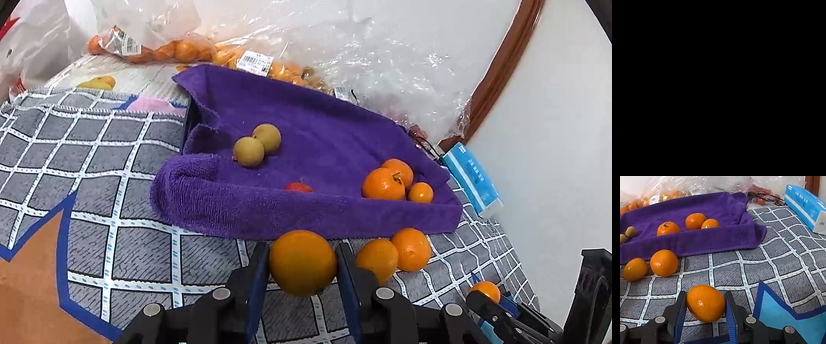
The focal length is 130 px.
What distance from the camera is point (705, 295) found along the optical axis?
0.330ft

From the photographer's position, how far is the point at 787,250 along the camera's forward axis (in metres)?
0.185

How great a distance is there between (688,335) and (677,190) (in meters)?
0.453

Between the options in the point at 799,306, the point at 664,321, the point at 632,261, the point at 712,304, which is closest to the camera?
the point at 664,321

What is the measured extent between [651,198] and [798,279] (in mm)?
502

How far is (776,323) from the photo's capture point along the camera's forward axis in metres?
0.116

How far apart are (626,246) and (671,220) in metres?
0.143

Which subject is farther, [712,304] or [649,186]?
[649,186]

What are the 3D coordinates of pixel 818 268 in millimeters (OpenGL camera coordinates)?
(145, -11, -161)

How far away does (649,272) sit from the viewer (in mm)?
178

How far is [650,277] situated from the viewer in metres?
0.171

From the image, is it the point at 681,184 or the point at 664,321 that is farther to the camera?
the point at 681,184

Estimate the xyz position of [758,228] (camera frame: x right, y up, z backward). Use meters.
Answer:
(0.066, 0.056, -0.228)

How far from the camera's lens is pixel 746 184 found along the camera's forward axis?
347 millimetres

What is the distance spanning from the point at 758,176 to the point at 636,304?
1.655ft

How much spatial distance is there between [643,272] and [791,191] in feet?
1.237

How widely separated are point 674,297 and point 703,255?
80 millimetres

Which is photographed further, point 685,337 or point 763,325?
point 685,337

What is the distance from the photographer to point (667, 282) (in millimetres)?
162

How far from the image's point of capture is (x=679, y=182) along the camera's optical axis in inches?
15.28

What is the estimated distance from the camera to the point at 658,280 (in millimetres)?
165

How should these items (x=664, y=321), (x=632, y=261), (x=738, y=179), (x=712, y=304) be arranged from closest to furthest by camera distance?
(x=664, y=321) → (x=712, y=304) → (x=632, y=261) → (x=738, y=179)

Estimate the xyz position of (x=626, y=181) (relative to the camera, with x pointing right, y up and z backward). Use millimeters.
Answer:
(-417, 362, -394)
